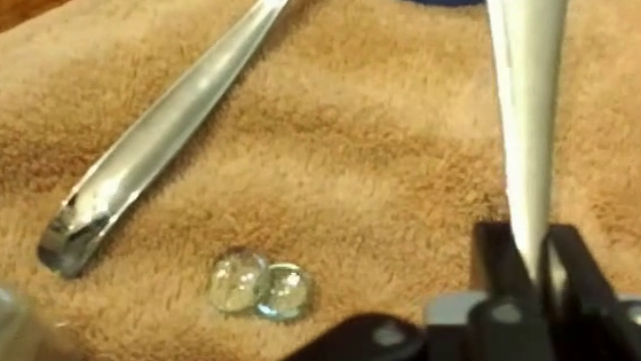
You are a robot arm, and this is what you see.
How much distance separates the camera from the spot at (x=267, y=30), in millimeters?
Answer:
The distance from the camera to the spot at (x=267, y=30) is 282 mm.
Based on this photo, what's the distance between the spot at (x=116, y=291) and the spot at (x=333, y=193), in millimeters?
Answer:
The spot at (x=116, y=291) and the spot at (x=333, y=193) are 74 mm apart.
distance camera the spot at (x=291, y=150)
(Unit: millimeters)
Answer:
Measured from the camera, the spot at (x=291, y=150) is 279 mm away.
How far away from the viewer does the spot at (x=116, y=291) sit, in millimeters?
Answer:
Seen from the camera, the spot at (x=116, y=291) lies at a depth of 255 mm.
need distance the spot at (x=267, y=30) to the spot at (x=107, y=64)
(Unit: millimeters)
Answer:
A string stretched from the spot at (x=267, y=30) to the spot at (x=107, y=64) would measure 53 mm.
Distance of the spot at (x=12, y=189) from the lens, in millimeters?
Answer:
Along the camera's viewing axis, the spot at (x=12, y=189) is 261 mm out.
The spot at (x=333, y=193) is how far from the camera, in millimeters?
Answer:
The spot at (x=333, y=193) lies at roughly 272 mm from the camera.
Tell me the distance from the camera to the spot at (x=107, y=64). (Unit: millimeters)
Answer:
Measured from the camera, the spot at (x=107, y=64) is 273 mm away.
